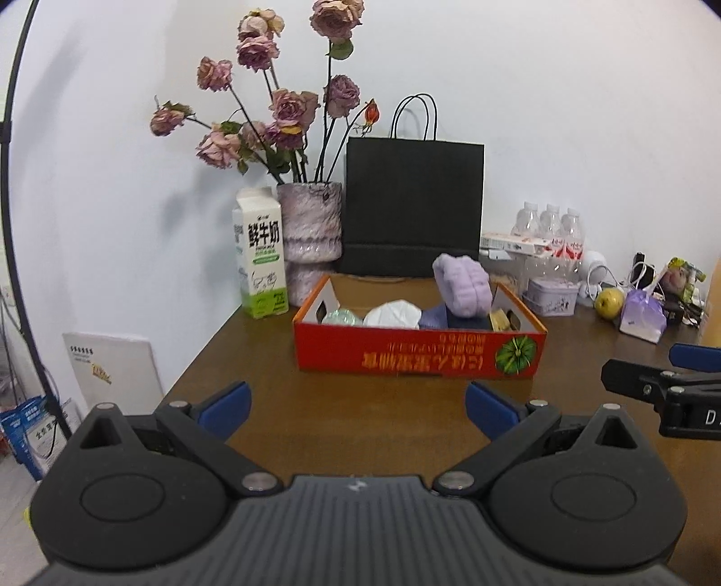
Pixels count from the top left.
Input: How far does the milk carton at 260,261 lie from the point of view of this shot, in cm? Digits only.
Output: 57.6
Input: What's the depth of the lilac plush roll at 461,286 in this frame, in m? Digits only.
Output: 0.399
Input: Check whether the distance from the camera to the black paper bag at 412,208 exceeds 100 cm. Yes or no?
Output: No.
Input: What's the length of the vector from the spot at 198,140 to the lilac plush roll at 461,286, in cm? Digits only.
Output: 65.6
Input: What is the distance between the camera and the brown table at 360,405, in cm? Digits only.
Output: 37.0
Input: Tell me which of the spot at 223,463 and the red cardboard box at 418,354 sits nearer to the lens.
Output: spot at 223,463
